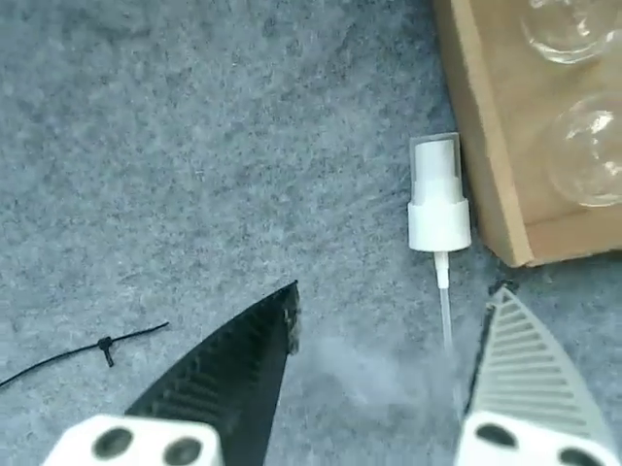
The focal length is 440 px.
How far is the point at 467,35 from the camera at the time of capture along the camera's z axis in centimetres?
12.5

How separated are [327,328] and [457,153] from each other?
0.09 m

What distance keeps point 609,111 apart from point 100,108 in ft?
0.65

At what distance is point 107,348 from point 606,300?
0.709 ft

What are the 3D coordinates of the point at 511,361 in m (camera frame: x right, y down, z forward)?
(0.043, 0.027, 0.093)

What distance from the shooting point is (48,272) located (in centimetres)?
20.3

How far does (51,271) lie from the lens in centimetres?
20.2

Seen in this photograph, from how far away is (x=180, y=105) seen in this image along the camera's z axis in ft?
0.59

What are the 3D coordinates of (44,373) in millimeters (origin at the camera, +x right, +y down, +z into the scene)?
(-130, 69, 215)

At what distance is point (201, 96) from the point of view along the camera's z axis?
17.7cm

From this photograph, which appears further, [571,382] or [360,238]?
[360,238]

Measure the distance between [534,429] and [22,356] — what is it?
0.23 m

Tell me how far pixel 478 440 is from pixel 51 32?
207 mm

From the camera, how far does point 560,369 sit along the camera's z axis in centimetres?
8.9

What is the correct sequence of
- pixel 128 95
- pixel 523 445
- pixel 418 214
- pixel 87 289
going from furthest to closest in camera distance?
pixel 87 289
pixel 128 95
pixel 418 214
pixel 523 445

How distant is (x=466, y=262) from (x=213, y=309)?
11.0 centimetres

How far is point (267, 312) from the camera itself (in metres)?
0.12

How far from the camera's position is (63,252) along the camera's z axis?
20.0 centimetres

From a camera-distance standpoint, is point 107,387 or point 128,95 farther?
point 107,387

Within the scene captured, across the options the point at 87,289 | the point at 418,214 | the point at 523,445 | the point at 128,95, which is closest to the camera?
the point at 523,445

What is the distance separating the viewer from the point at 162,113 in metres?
0.18

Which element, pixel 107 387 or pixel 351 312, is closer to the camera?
pixel 351 312

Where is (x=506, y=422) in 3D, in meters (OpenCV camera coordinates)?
(0.033, 0.032, 0.075)
